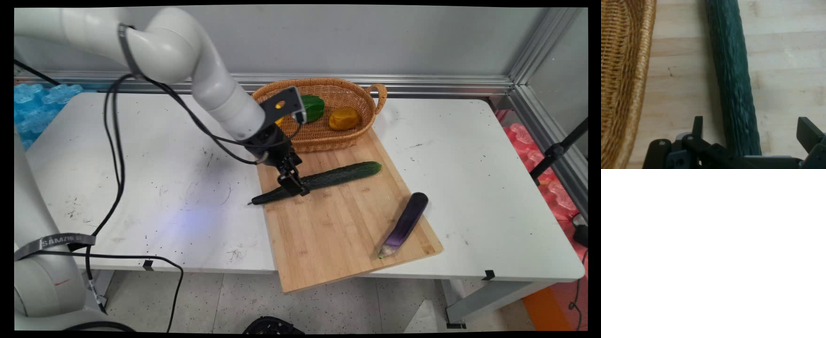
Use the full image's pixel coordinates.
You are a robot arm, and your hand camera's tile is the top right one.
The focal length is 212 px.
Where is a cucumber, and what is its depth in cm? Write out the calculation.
Pixel: (730, 70)
Edge pixels: (718, 79), (749, 75)
Apparent size = √((749 - 718)² + (79 - 75)²) = 31 px
Actual size ≈ 3.4 cm
Distance from the camera = focal length × actual size / apparent size = 212 × 3.4 / 31 = 23.3 cm
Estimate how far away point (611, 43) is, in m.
0.257
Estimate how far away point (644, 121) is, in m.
0.243
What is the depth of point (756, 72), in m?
0.264
